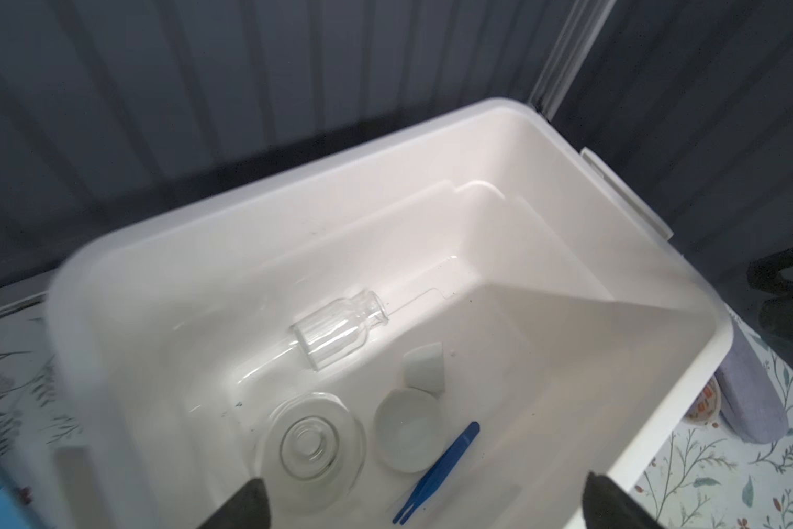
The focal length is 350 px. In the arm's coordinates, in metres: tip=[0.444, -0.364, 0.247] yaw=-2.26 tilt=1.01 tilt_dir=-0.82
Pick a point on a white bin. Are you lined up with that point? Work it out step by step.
White bin: at (459, 215)
Where the gripper would land if lowered vertically: (366, 513)
Offset right in the image: about 0.071 m
Offset up in the image: about 0.246 m
Image right, in the arm's axes = (cos(yaw), sin(yaw)) = (cos(-2.26), sin(-2.26)) = (-0.636, -0.772)
Image up, in the arm's axes = (-sin(yaw), cos(yaw)) = (0.772, -0.636)
Move = offset right * image right + offset up * image up = 0.071 * (-0.636, -0.772) + 0.246 * (0.772, -0.636) = (0.145, -0.211) m
New position = tip + move = (0.444, -0.364) + (0.145, -0.211) = (0.589, -0.575) m
Distance to move = sqrt(0.145^2 + (-0.211)^2) = 0.256 m
Lined up (within 0.02 m)? 0.256 >= 0.02, so no
